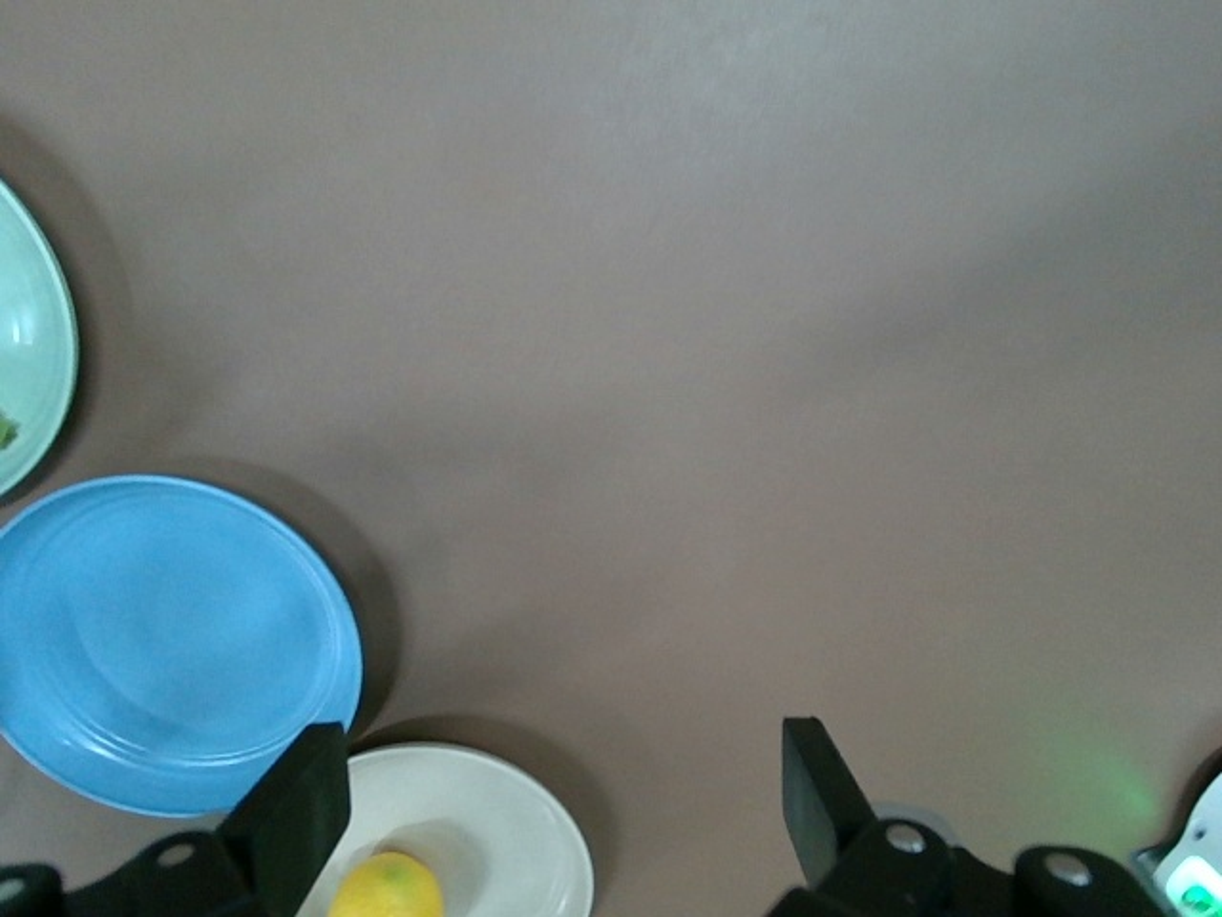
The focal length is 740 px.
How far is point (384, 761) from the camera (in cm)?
40.8
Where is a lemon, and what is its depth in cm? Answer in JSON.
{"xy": [386, 889], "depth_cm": 39.3}
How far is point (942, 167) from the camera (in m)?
0.341
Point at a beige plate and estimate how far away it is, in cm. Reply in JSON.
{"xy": [518, 841], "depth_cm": 42.7}
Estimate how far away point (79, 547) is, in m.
0.367
